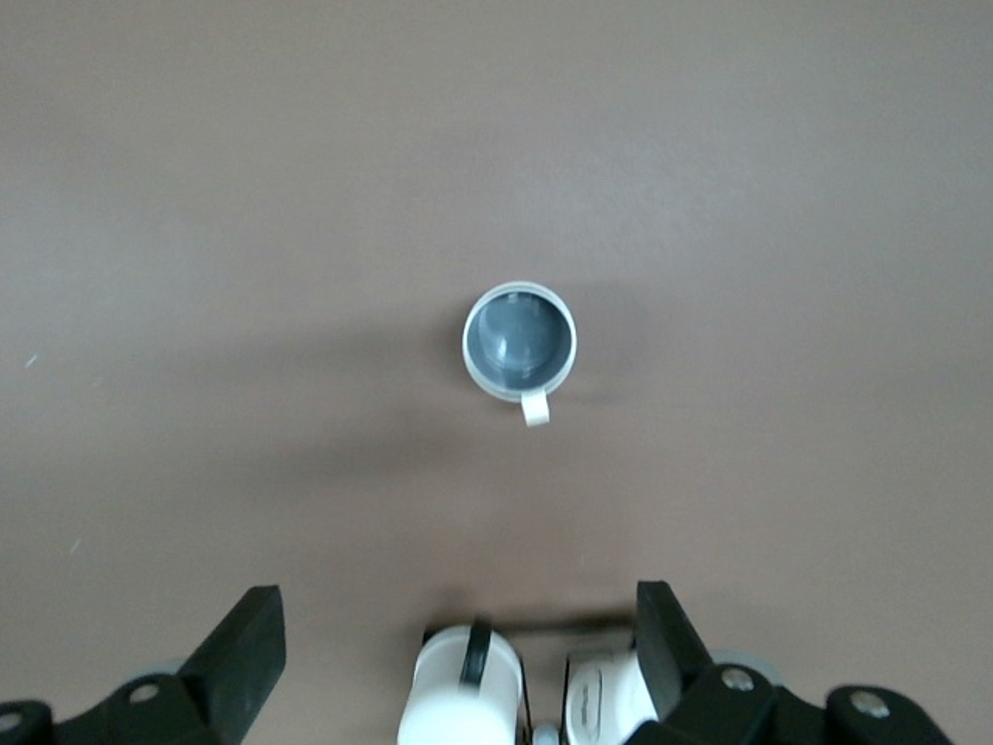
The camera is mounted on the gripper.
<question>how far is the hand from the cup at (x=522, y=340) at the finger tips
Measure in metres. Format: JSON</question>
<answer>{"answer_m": 0.365}</answer>
